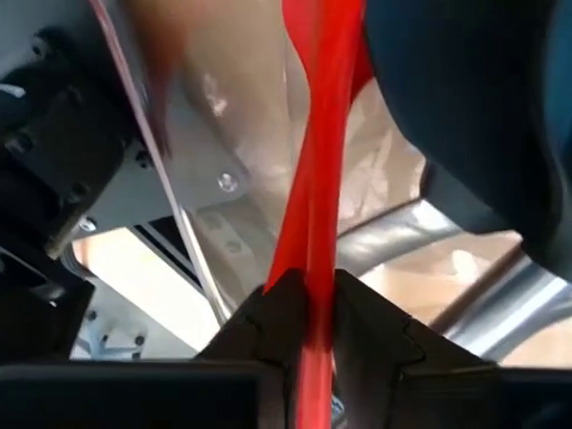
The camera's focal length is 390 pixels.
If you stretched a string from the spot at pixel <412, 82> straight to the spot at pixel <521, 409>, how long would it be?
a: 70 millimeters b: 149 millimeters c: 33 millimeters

a

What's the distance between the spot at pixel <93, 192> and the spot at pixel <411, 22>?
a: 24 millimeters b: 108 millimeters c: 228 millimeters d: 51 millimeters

b

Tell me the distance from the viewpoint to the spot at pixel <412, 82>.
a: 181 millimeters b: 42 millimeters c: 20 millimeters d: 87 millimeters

d

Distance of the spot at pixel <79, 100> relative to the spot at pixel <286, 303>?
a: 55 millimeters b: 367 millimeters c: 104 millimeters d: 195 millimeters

c

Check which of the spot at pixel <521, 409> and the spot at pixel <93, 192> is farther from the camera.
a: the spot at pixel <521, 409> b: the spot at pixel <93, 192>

b

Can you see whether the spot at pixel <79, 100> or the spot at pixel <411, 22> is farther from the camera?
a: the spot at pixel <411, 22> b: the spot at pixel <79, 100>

b

